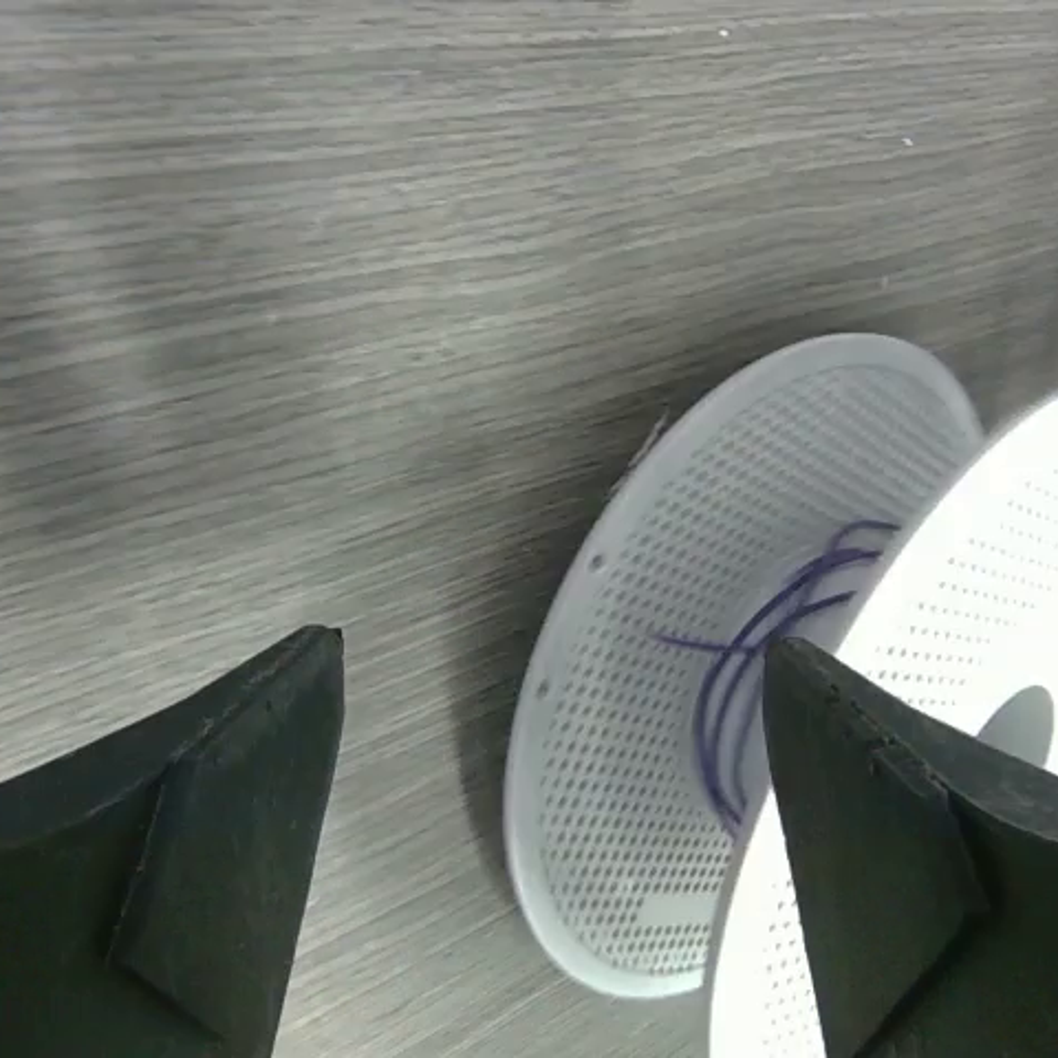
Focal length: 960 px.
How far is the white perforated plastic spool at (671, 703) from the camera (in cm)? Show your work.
Physical size ~ 17.7 cm
Edges: (545, 948), (863, 336)
Size in pixels = sqrt((863 - 545)**2 + (948 - 336)**2) = 690 px
Distance = focal length * physical size / size in pixels = 960 * 17.7 / 690 = 24.6 cm
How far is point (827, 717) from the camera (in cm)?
11.3
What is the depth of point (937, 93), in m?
0.250
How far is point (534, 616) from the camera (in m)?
0.226
